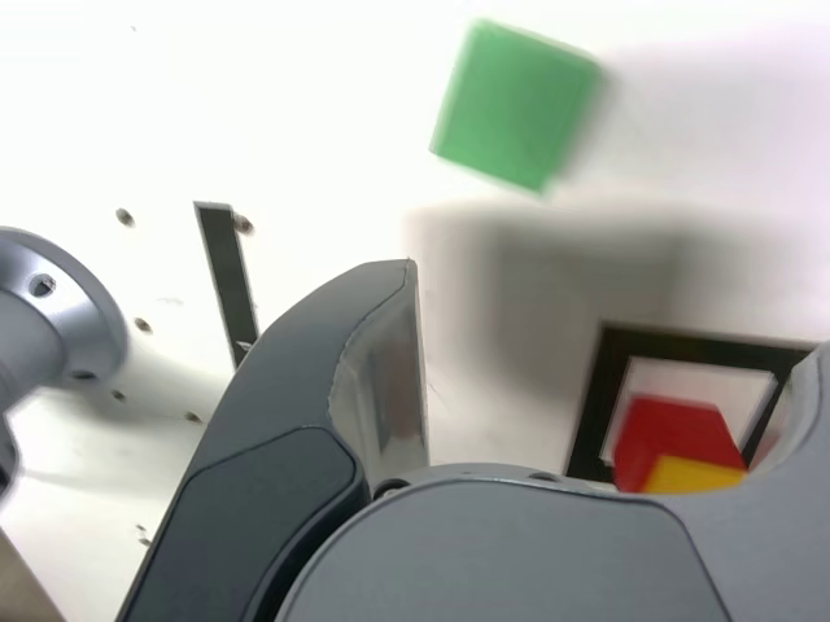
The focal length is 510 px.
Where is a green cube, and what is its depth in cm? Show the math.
Position in the image: (516, 97)
Endpoints: (452, 83), (576, 129)
Size in the image = sqrt((576 - 452)^2 + (129 - 83)^2) = 132 px
Actual size ≈ 4.1 cm
Distance from the camera = focal length * actual size / size in the image = 510 * 4.1 / 132 = 15.8 cm
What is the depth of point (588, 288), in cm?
22.1
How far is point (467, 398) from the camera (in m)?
0.268
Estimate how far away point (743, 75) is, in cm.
16.9
